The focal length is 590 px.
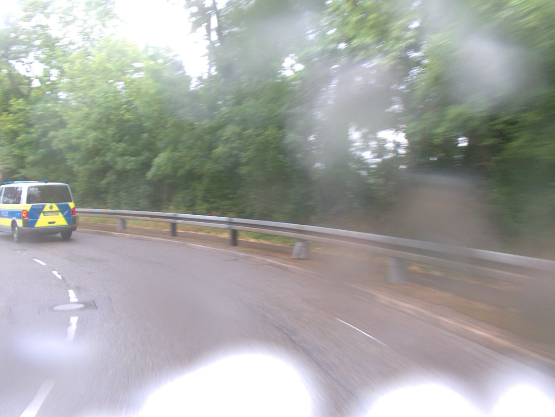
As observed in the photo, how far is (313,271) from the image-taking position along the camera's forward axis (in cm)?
1128

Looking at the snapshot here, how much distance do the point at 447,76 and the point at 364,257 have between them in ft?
17.9

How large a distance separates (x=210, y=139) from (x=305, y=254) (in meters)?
9.52

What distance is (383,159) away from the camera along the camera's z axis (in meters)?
16.6

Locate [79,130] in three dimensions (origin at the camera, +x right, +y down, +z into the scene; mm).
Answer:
(-9277, -3457, 28229)

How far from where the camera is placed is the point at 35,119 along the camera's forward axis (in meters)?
35.4

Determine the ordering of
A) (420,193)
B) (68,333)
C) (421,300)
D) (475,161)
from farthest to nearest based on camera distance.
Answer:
(420,193), (475,161), (421,300), (68,333)

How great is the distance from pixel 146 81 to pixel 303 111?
17359 mm

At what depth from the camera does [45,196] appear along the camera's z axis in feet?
65.5

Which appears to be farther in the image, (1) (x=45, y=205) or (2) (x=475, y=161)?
(1) (x=45, y=205)

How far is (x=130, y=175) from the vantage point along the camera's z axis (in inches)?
1203

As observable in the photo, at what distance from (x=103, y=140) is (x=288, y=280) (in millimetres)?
17851

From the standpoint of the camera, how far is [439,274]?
1030 centimetres

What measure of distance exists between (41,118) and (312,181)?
1874 cm

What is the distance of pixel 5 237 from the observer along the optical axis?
890 inches

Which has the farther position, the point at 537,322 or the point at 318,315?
the point at 318,315

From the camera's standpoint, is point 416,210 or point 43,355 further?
point 416,210

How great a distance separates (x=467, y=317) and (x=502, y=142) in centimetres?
424

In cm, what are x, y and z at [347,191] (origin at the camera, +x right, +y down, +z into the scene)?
(208, -49, 1755)

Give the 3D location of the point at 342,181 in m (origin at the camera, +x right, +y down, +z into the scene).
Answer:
(1.89, -0.76, 17.11)

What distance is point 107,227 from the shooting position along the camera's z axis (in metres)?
24.1

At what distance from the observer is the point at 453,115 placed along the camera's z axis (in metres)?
8.98

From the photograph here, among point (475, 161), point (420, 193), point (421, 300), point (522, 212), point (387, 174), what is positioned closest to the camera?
point (421, 300)
